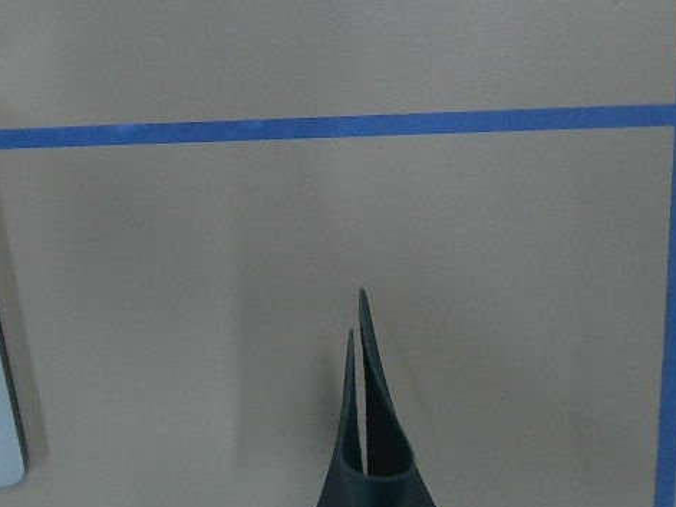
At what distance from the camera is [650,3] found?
0.988 feet

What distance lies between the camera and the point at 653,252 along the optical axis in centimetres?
32.1

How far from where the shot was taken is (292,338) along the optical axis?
1.111 feet

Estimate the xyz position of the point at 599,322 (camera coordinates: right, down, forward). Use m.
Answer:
(0.127, 0.034, 0.328)

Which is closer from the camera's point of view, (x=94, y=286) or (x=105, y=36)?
(x=105, y=36)

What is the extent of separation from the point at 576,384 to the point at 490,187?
0.108m

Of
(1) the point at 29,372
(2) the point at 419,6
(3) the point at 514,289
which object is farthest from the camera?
(1) the point at 29,372

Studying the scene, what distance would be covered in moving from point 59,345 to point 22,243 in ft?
0.187

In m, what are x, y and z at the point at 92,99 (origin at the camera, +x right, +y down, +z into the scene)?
(-0.122, -0.076, 0.323)

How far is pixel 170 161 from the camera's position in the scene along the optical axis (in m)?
0.326

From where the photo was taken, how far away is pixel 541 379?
1.098ft

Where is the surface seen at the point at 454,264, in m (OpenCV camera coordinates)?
(0.057, 0.006, 0.327)

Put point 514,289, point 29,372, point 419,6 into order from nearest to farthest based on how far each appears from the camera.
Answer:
point 419,6 → point 514,289 → point 29,372

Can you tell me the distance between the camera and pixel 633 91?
30.8 centimetres

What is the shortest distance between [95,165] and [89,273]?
56 millimetres

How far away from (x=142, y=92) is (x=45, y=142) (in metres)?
0.057

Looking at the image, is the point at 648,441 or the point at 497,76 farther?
the point at 648,441

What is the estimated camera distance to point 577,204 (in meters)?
0.319

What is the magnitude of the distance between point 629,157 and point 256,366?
209 millimetres

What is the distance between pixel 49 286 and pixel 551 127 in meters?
0.264

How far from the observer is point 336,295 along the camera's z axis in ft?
1.093

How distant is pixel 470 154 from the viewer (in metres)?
0.317

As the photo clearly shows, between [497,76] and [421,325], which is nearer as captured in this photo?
[497,76]
